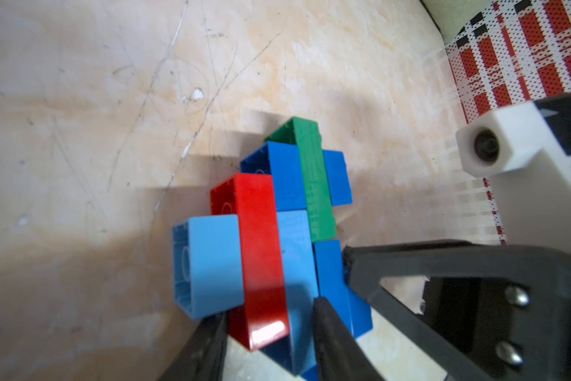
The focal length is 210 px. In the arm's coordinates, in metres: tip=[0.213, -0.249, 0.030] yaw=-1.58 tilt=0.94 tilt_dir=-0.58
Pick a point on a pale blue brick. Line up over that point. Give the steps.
Pale blue brick: at (295, 250)
Spot straight below the gripper: (269, 309)
Error right in the picture ≈ 0.006 m
Error up in the picture ≈ 0.023 m
Picture right, in the arm's axes = (cos(yaw), sin(yaw)) = (cos(-1.58), sin(-1.58)) = (-0.009, -1.000)
Picture up, in the arm's axes = (-sin(yaw), cos(yaw)) = (1.000, -0.009)
Move = error right × picture right + error up × picture up = 0.006 × (-0.009, -1.000) + 0.023 × (1.000, -0.009) = (0.023, -0.006) m
Target = tip + move = (0.213, -0.249) + (0.023, -0.006) = (0.236, -0.255) m
Distance to move = √(0.023² + (-0.006)²) = 0.024 m
Already lined up (within 0.02 m)? 0.024 ≥ 0.02, so no
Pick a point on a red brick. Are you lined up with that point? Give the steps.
Red brick: at (259, 237)
Spot straight below the gripper: (269, 309)
Error right in the picture ≈ -0.013 m
Error up in the picture ≈ 0.028 m
Picture right, in the arm's axes = (cos(yaw), sin(yaw)) = (cos(-1.58), sin(-1.58)) = (-0.009, -1.000)
Picture up, in the arm's axes = (-sin(yaw), cos(yaw)) = (1.000, -0.009)
Move = error right × picture right + error up × picture up = -0.013 × (-0.009, -1.000) + 0.028 × (1.000, -0.009) = (0.028, 0.013) m
Target = tip + move = (0.213, -0.249) + (0.028, 0.013) = (0.241, -0.236) m
Distance to move = √(0.028² + 0.013²) = 0.031 m
Lined up (within 0.02 m)? 0.031 ≥ 0.02, so no
